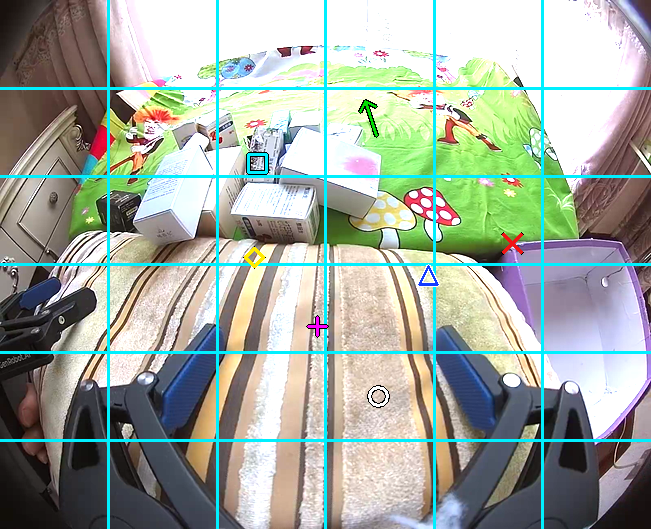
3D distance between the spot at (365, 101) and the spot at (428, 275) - 14.9 inches
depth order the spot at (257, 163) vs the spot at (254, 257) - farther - The spot at (257, 163)
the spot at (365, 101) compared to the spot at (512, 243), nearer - The spot at (512, 243)
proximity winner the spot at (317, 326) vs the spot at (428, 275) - The spot at (317, 326)
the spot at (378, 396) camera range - 3.3 inches
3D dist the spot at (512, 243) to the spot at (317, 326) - 8.5 inches
